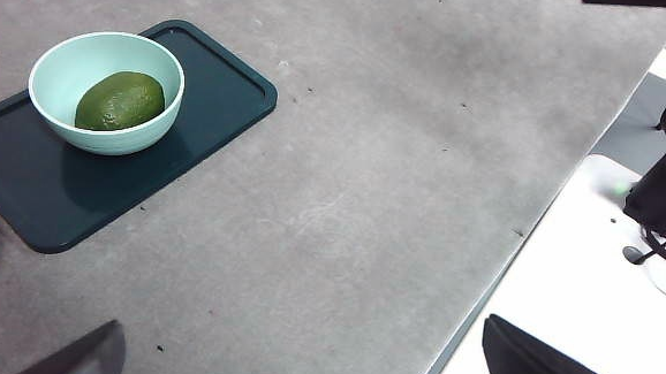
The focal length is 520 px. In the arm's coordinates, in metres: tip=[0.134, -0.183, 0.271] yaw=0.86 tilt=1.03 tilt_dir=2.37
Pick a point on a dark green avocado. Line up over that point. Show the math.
Dark green avocado: at (121, 100)
Going straight down, the gripper lands: below the picture
Gap right in the picture ≈ -0.135 m
Gap up in the picture ≈ 0.285 m
Picture right, in the arm's axes = (cos(yaw), sin(yaw)) = (cos(0.86), sin(0.86)) = (0.652, 0.758)
Picture up, in the arm's axes = (-sin(yaw), cos(yaw)) = (-0.758, 0.652)
Move = gap right · picture right + gap up · picture up = -0.135 · (0.652, 0.758) + 0.285 · (-0.758, 0.652) = (-0.304, 0.083) m
Goal = tip + move = (0.134, -0.183) + (-0.304, 0.083) = (-0.170, -0.100) m
Distance to move = √((-0.304)² + 0.083²) = 0.315 m
Lined up to begin with (within 0.02 m)? 0.315 ≥ 0.02, so no
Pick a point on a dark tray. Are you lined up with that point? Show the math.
Dark tray: at (51, 190)
Going straight down, the gripper lands: below the picture
Gap right in the picture ≈ -0.189 m
Gap up in the picture ≈ 0.227 m
Picture right, in the arm's axes = (cos(yaw), sin(yaw)) = (cos(0.86), sin(0.86)) = (0.652, 0.758)
Picture up, in the arm's axes = (-sin(yaw), cos(yaw)) = (-0.758, 0.652)
Move = gap right · picture right + gap up · picture up = -0.189 · (0.652, 0.758) + 0.227 · (-0.758, 0.652) = (-0.295, 0.005) m
Goal = tip + move = (0.134, -0.183) + (-0.295, 0.005) = (-0.161, -0.178) m
Distance to move = √((-0.295)² + 0.005²) = 0.295 m
Lined up (within 0.02 m)? 0.295 ≥ 0.02, so no
